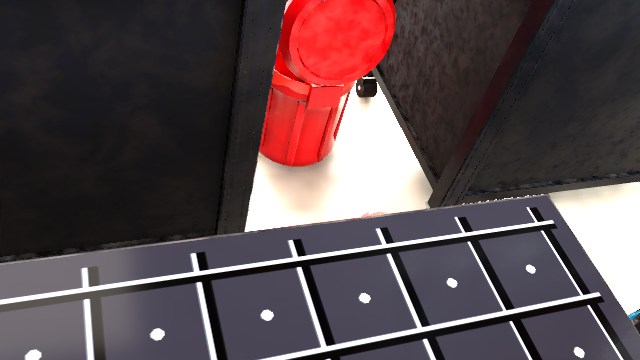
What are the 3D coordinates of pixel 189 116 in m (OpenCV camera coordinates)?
(-0.270, -0.131, 1.255)

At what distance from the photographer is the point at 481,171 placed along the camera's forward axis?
1806 mm

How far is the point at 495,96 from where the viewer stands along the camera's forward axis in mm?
1542

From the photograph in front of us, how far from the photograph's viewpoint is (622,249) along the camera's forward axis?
2114 millimetres

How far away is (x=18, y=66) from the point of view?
105.0 cm

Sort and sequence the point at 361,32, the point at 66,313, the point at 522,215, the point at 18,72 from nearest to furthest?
1. the point at 66,313
2. the point at 522,215
3. the point at 18,72
4. the point at 361,32

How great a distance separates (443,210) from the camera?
2.282 feet

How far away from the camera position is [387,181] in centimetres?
210.4

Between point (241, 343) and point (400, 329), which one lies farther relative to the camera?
point (400, 329)

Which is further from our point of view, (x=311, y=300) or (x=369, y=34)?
(x=369, y=34)

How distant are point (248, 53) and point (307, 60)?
20.48 inches

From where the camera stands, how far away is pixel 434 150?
6.242ft

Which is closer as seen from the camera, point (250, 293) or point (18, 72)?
point (250, 293)

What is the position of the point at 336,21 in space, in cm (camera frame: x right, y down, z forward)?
(4.3, -41.7, 159.9)

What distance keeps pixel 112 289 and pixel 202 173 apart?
0.86 metres

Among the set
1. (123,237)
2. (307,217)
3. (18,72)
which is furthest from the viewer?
(307,217)

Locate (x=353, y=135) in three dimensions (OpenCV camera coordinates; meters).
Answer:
(0.123, -0.163, 2.222)

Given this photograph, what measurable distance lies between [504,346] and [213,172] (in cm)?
94.1

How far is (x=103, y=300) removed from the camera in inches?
21.37

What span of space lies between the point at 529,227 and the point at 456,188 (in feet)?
3.63

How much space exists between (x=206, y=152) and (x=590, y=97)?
1063 millimetres

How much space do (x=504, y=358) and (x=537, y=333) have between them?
0.05m

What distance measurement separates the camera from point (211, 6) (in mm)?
1069
